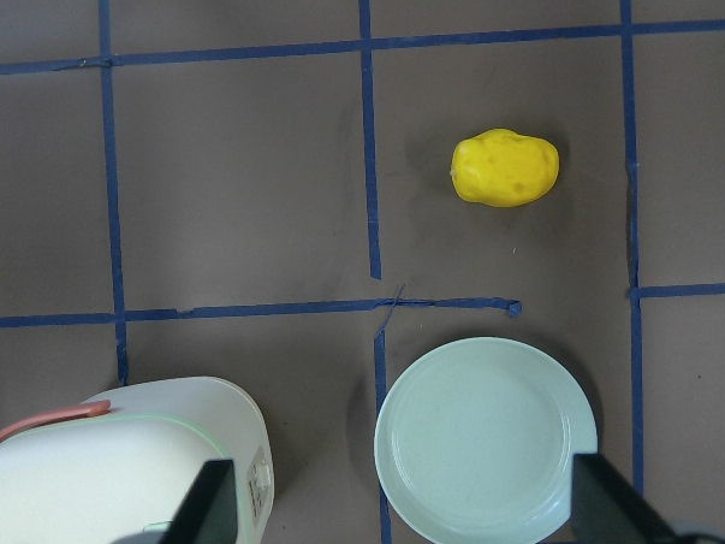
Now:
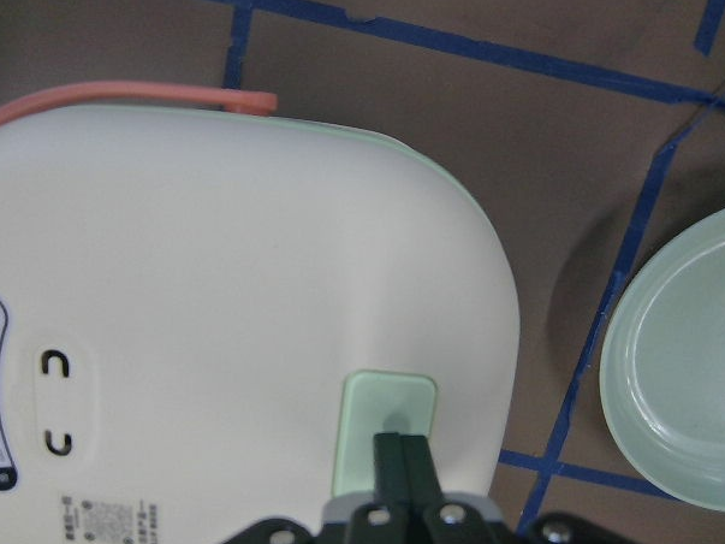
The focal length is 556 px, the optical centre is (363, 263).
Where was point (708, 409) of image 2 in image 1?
[469, 485]
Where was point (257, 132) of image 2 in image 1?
[92, 431]
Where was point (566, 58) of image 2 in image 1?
[304, 301]
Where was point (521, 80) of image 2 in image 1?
[283, 319]
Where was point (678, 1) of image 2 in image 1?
[353, 257]
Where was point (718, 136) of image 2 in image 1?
[405, 319]
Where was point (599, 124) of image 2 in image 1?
[336, 331]
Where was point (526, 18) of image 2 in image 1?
[275, 287]
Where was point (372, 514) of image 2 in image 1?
on the gripper
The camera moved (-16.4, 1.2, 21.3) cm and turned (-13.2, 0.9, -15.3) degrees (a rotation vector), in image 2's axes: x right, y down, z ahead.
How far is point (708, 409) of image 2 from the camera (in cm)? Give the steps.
Match in image 1: (469, 485)
Lens distortion: small
Corrected for the turn = (469, 485) rotated by (13.2, -0.9, 15.3) degrees = (412, 365)
Parallax in x = 412 - 708 = -296 px
Pixels from centre = 412 - 363 = 49 px
Depth = (focal length * move right - pixels from centre * move ahead) / parallax = (556 * (-16.4) - 49 * 21.3) / (-296) = (-9118.4 - 1043.7) / (-296) = -10162.1 / (-296) = 34.3 cm
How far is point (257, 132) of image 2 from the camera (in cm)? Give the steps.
Match in image 1: (92, 431)
Lens distortion: small
Corrected for the turn = (92, 431) rotated by (13.2, -0.9, 15.3) degrees = (71, 224)
Parallax in x = 71 - 257 = -186 px
Pixels from centre = 71 - 363 = -292 px
Depth = (focal length * move right - pixels from centre * move ahead) / parallax = (556 * (-16.4) - (-292) * 21.3) / (-186) = (-9118.4 - (-6219.6)) / (-186) = -2898.8 / (-186) = 15.6 cm
